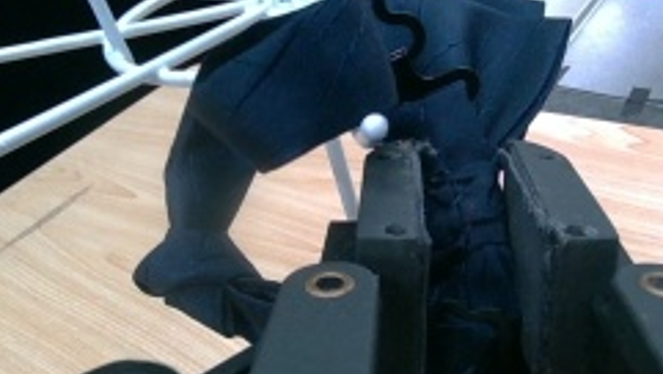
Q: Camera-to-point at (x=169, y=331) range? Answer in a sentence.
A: Relative to the camera, the point at (x=169, y=331) sits at a depth of 36.4 cm.
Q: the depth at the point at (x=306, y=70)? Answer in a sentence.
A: Looking through the camera, the point at (x=306, y=70) is about 9.1 cm away.
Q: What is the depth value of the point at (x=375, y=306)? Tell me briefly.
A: The point at (x=375, y=306) sits 6.5 cm from the camera.
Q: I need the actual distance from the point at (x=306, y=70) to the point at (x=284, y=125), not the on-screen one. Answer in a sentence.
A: Measured point to point, the point at (x=306, y=70) and the point at (x=284, y=125) are 0.9 cm apart.
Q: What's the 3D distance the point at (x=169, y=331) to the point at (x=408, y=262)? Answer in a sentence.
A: As the crow flies, the point at (x=169, y=331) to the point at (x=408, y=262) is 31.6 cm.
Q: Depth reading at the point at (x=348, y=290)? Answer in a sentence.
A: From the lens, the point at (x=348, y=290) is about 6.9 cm away.
